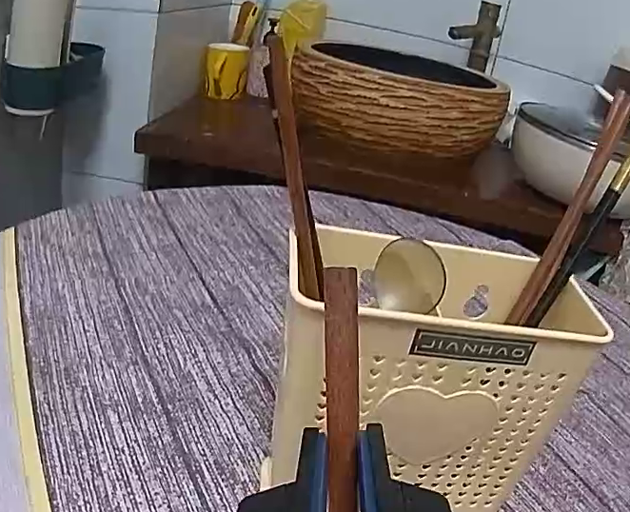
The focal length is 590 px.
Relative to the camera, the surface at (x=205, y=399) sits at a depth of 37.2cm.
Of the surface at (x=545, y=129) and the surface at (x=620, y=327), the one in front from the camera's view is the surface at (x=620, y=327).
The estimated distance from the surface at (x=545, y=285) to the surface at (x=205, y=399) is 22.6cm.
